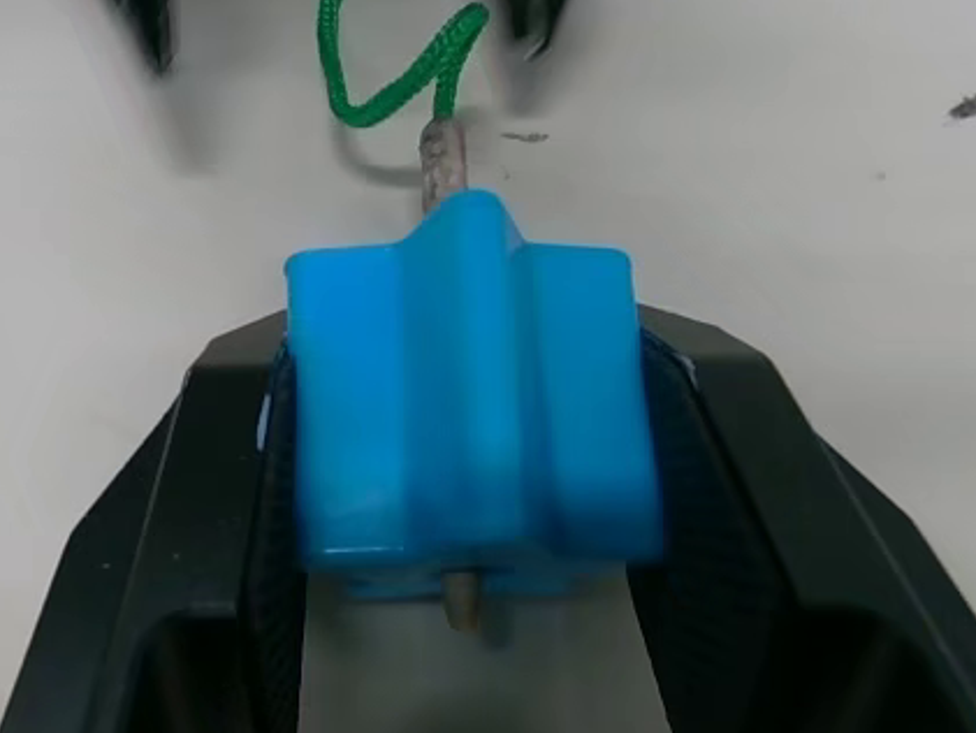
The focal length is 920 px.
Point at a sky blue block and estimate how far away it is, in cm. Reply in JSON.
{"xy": [464, 393], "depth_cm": 7.0}
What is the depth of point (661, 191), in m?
0.109
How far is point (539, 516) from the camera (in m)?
0.069
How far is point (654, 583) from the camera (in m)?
0.076
